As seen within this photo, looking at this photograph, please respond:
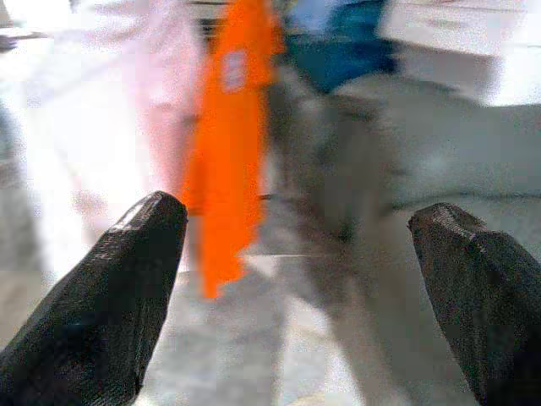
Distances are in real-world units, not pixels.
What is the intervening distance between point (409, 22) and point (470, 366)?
904 millimetres

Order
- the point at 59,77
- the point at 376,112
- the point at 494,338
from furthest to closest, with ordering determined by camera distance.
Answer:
1. the point at 376,112
2. the point at 59,77
3. the point at 494,338

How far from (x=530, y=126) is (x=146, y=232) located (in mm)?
974

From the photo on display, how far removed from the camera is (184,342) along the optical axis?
0.828m

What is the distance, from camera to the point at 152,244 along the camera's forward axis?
0.244ft

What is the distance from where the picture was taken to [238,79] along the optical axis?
0.664 metres

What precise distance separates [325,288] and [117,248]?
95.2 cm

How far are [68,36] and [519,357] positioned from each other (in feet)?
2.004

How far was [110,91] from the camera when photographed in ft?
1.879

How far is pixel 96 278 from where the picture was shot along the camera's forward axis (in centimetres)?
6.1

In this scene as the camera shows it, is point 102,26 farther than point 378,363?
No

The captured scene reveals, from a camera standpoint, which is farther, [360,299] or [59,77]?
[360,299]

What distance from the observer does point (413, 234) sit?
0.342 ft

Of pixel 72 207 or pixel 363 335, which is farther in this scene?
pixel 363 335

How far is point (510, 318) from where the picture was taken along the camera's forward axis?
63 mm

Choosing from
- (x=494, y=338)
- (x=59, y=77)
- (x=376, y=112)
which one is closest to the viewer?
(x=494, y=338)

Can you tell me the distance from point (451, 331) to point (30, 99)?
0.565 metres

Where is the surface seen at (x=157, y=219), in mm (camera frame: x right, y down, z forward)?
(-27, 4, 80)

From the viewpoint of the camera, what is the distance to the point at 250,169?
82.4cm

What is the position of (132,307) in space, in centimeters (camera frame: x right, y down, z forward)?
(-2.7, 2.0, 6.5)

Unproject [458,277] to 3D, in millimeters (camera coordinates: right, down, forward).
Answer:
(42, 17, 77)

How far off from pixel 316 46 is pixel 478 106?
1.409ft

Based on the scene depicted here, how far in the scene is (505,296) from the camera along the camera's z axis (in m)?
0.064
